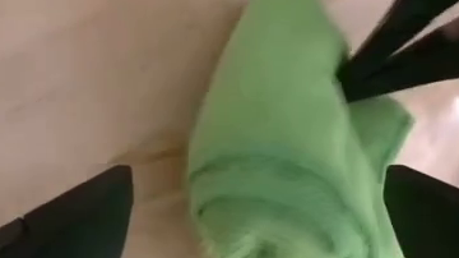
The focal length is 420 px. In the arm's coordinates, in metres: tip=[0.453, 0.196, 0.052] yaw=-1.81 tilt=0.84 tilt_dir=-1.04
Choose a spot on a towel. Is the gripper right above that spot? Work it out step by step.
Towel: at (287, 184)
Going straight down, the gripper lands at: (195, 182)
Error right in the picture ≈ 0.023 m
Error up in the picture ≈ -0.001 m
Picture right, in the arm's axes = (cos(yaw), sin(yaw)) = (cos(-1.81), sin(-1.81)) = (-0.237, -0.972)
Picture up, in the arm's axes = (-sin(yaw), cos(yaw)) = (0.972, -0.237)
Move = error right × picture right + error up × picture up = 0.023 × (-0.237, -0.972) + (-0.001) × (0.972, -0.237) = (-0.006, -0.022) m
New position = tip + move = (0.453, 0.196) + (-0.006, -0.022) = (0.447, 0.174) m
Length of the move = √((-0.006)² + (-0.022)²) = 0.023 m
Lined up (within 0.02 m)? 0.023 ≥ 0.02, so no
